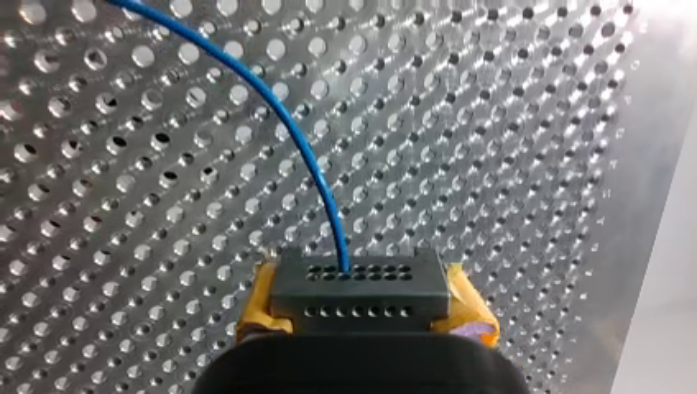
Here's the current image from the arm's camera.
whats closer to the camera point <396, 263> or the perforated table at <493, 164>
point <396, 263>
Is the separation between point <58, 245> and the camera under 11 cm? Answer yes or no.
No.
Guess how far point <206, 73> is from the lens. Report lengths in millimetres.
235
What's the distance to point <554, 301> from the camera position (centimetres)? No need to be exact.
35
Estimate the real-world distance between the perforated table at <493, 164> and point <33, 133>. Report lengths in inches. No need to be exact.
9
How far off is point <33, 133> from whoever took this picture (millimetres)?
230
